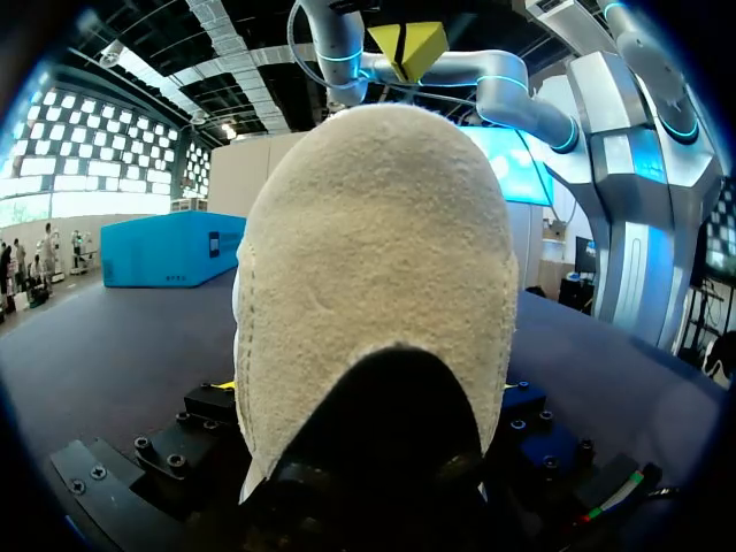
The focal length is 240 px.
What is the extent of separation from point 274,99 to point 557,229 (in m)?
5.467

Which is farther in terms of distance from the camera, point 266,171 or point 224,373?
point 266,171

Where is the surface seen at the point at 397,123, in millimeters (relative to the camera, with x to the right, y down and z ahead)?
(8, -43, 55)

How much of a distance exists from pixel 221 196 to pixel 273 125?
4.035 m

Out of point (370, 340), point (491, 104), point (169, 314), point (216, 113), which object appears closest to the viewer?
point (370, 340)

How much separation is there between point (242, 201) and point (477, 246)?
8.704 ft

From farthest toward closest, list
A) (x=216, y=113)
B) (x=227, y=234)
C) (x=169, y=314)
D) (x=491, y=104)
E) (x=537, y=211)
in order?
(x=216, y=113) > (x=537, y=211) > (x=227, y=234) > (x=491, y=104) > (x=169, y=314)

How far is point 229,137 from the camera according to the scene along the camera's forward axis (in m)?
4.982

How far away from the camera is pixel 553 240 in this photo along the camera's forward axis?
2.319 metres

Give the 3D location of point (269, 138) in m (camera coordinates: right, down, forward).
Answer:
(-0.996, -1.483, 2.063)

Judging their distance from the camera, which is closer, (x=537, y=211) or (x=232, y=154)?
(x=232, y=154)

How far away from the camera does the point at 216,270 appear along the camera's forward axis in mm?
464

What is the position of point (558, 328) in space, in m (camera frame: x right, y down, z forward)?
(0.242, 0.059, 0.232)

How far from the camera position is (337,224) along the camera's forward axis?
5.6cm

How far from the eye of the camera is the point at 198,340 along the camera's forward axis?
0.610 ft

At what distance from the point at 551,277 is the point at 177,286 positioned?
10.214 feet

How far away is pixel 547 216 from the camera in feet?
7.759

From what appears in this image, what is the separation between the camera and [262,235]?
0.197 ft

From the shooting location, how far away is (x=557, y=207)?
2258mm

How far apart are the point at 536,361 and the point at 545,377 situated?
0.028 meters

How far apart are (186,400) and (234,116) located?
22.720 ft

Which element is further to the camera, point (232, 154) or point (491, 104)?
point (232, 154)

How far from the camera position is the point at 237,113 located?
4199 millimetres
